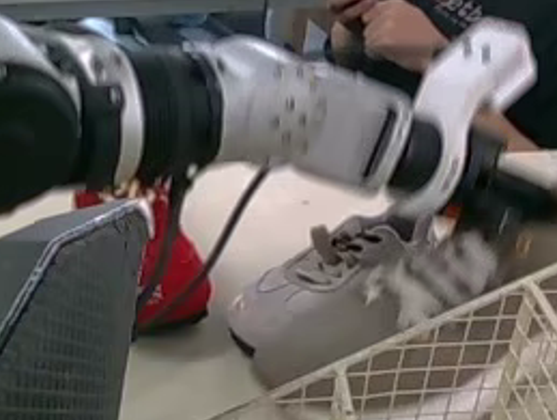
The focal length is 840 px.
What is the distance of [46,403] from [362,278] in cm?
42.1

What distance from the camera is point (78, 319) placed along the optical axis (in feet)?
0.275

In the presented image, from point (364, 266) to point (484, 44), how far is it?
0.146 meters

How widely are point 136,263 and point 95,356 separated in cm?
1.8

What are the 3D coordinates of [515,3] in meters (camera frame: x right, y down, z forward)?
(0.286, -0.251, 0.993)

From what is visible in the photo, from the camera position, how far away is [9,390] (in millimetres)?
69

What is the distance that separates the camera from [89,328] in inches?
3.41

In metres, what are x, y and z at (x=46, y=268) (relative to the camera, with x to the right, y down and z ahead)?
(-0.020, 0.005, 0.078)

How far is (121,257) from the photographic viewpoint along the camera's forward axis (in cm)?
9.8

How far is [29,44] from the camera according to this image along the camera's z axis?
34.3 cm

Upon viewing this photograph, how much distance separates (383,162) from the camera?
43.2 cm

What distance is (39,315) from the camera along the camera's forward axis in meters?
0.075

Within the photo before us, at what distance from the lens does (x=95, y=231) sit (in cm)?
9.0

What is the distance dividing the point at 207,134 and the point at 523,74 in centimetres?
18.9

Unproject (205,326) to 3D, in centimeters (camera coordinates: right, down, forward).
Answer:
(-4.8, 7.6, 57.0)

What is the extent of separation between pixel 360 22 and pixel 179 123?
0.655 m

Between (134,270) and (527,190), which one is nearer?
(134,270)

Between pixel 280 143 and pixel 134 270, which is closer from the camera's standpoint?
pixel 134 270

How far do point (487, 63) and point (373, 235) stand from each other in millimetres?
124

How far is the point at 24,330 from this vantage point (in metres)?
0.072
